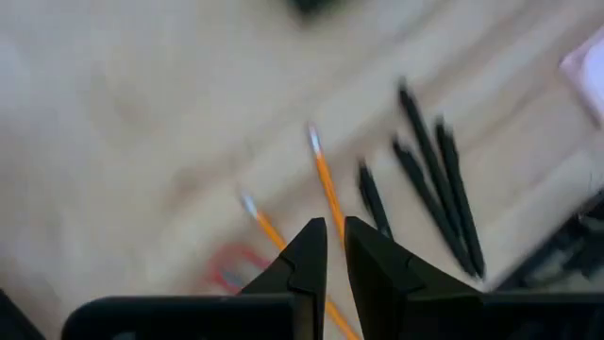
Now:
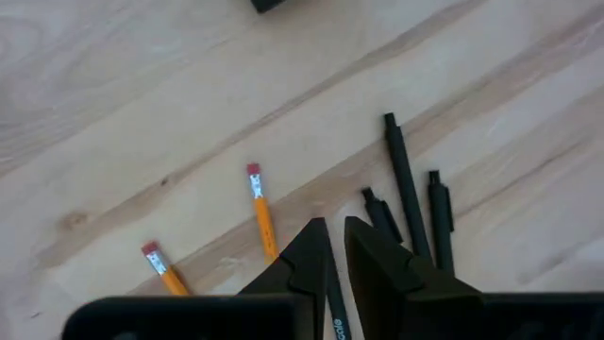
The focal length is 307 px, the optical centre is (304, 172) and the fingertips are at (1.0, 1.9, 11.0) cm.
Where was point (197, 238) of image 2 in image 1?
[277, 186]
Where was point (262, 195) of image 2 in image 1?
[320, 147]
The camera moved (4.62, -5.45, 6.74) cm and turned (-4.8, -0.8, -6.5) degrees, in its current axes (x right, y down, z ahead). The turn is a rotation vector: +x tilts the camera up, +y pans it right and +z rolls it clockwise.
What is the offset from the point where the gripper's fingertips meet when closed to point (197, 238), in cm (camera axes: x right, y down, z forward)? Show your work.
Same point in image 1: (277, 186)
Lens distortion: small
Corrected for the turn = (277, 186) rotated by (4.8, 0.8, 6.5) degrees = (281, 157)
Disparity in x = 281 − 197 = 84 px
Pixels from centre = 281 − 304 = -23 px
Depth = (focal length × move right − pixels from centre × move ahead) ÷ disparity = (307 × 4.62 − (-23) × 6.74) ÷ 84 = (1418.34 − (-155.02)) ÷ 84 = 1573.36 ÷ 84 = 18.7 cm
Right of the camera = (x − centre x) × depth ÷ focal length = (197 − 304) × 18.7 ÷ 307 = -6.5 cm
Down from the camera = (y − centre y) × depth ÷ focal length = (238 − 172) × 18.7 ÷ 307 = 4.0 cm
Offset = (right, down, depth) − fingertips = (-6.5, 4.0, 18.7) − (1.0, 1.9, 11.0) = (-7.5, 2.1, 7.7) cm
Is that point where the fingertips would close? no
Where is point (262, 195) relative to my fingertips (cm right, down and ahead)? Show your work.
Same point in image 1: (320, 147)
Lens distortion: small
Corrected for the turn = (320, 147) rotated by (4.8, 0.8, 6.5) degrees = (329, 123)
Disparity in y = 123 − 195 = -72 px
Pixels from centre = 123 − 172 = -49 px
Depth = (focal length × move down − pixels from centre × move ahead) ÷ disparity = (307 × (-5.45) − (-49) × 6.74) ÷ (-72) = (-1673.15 − (-330.26)) ÷ (-72) = -1342.89 ÷ (-72) = 18.7 cm
Right of the camera = (x − centre x) × depth ÷ focal length = (262 − 304) × 18.7 ÷ 307 = -2.6 cm
Down from the camera = (y − centre y) × depth ÷ focal length = (195 − 172) × 18.7 ÷ 307 = 1.4 cm
Offset = (right, down, depth) − fingertips = (-2.6, 1.4, 18.7) − (1.0, 1.9, 11.0) = (-3.6, -0.5, 7.7) cm
Is that point where the fingertips would close? no
